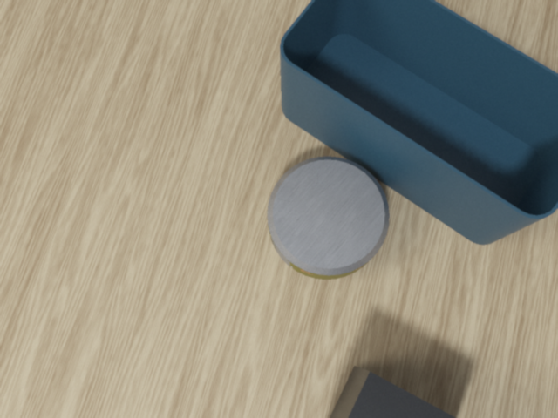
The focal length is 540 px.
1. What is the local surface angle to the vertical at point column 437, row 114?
90 degrees
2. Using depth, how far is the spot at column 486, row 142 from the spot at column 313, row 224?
15.7 cm
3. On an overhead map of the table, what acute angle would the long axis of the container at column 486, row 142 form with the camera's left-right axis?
36 degrees
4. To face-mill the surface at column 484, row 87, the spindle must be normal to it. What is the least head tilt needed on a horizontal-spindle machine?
0 degrees
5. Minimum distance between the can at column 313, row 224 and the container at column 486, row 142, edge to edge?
0.9 cm
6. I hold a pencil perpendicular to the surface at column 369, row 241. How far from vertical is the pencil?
0 degrees
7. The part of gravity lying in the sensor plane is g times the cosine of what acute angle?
76 degrees
